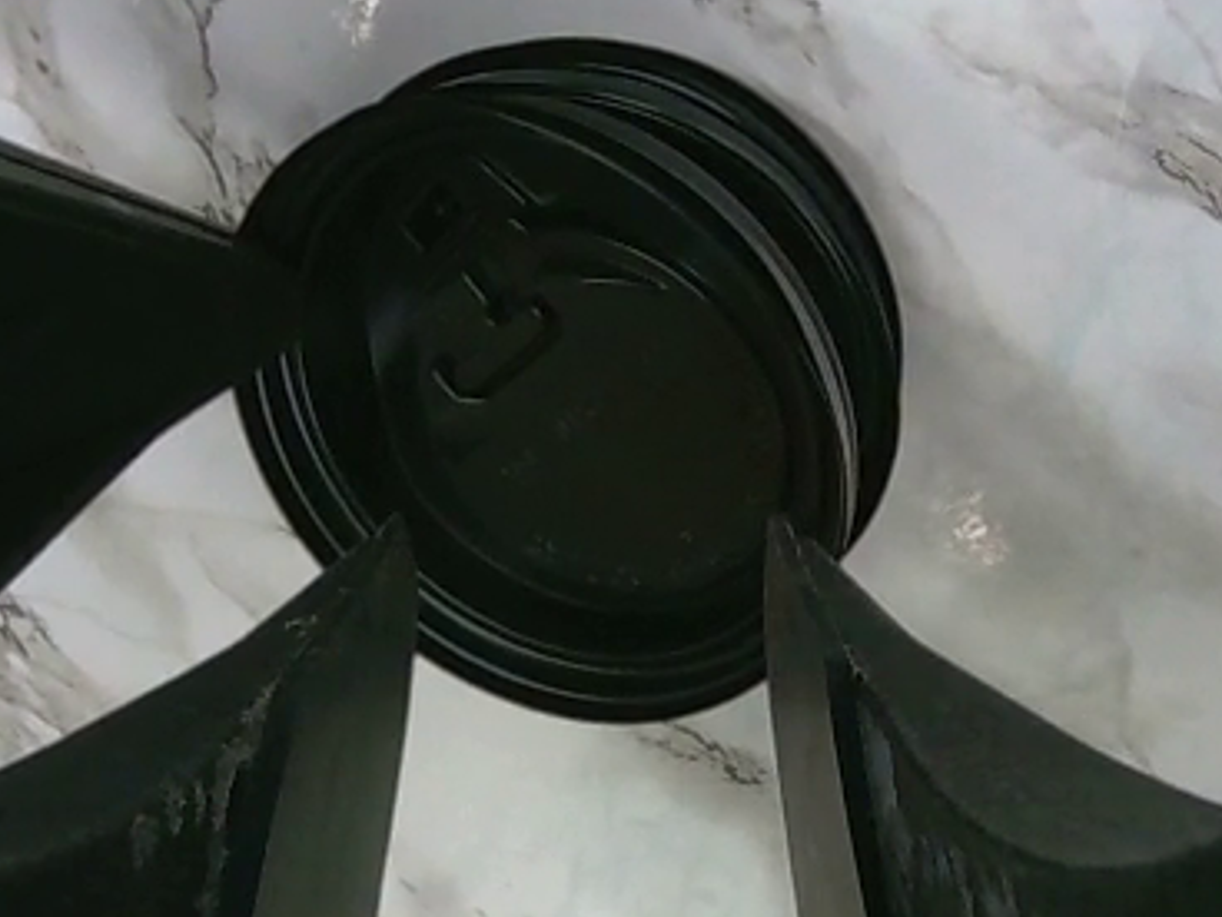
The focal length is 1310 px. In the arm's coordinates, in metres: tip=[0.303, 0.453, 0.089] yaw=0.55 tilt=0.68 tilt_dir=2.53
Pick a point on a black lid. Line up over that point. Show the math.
Black lid: at (599, 343)
Going straight down, the gripper lands at: (688, 449)
Offset right in the picture ≈ -0.013 m
Offset up in the picture ≈ 0.016 m
Picture right, in the arm's axes = (cos(yaw), sin(yaw)) = (cos(0.55), sin(0.55)) = (0.853, 0.523)
Picture up, in the arm's axes = (-sin(yaw), cos(yaw)) = (-0.523, 0.853)
Move = offset right × picture right + offset up × picture up = -0.013 × (0.853, 0.523) + 0.016 × (-0.523, 0.853) = (-0.019, 0.007) m
Target = tip + move = (0.303, 0.453) + (-0.019, 0.007) = (0.284, 0.460) m
Distance to move = √((-0.019)² + 0.007²) = 0.02025 m
Lined up before the move (within 0.02 m)? 0.02025 ≥ 0.02, so no
